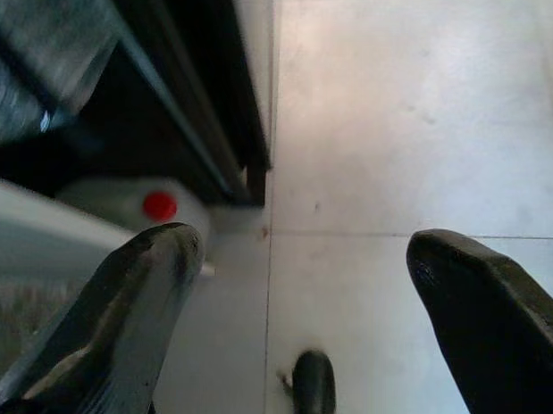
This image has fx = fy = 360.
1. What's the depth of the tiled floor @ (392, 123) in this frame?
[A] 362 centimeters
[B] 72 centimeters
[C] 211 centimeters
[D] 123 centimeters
[B]
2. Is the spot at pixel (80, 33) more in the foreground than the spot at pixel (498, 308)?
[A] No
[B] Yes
[A]
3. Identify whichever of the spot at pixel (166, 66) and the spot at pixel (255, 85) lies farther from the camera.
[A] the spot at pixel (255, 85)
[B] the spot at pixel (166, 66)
[A]
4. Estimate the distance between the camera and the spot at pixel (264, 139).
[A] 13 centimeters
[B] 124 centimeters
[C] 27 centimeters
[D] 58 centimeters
[D]
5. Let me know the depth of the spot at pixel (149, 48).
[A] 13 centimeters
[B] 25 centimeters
[B]
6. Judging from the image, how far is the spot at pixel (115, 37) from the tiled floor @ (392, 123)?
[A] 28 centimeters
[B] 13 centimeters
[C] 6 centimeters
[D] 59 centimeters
[D]
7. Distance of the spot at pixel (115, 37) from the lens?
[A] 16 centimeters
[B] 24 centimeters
[B]
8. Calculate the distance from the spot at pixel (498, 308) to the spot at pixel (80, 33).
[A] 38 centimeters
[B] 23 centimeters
[B]
